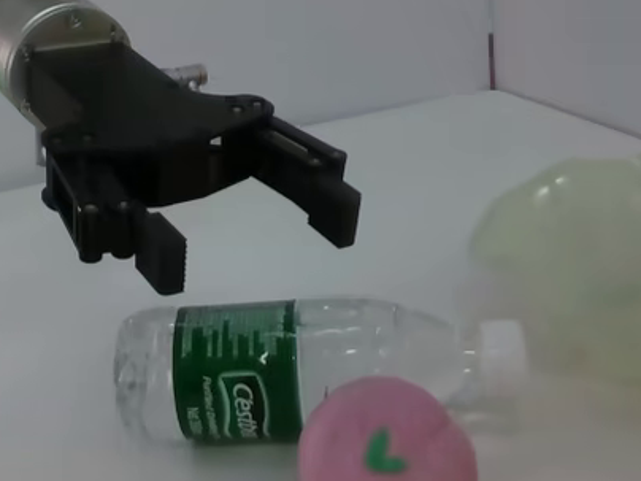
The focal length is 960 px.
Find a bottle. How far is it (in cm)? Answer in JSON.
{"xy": [213, 375], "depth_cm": 41.0}
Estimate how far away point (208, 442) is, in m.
0.44
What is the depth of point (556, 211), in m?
0.53
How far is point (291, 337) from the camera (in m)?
0.41
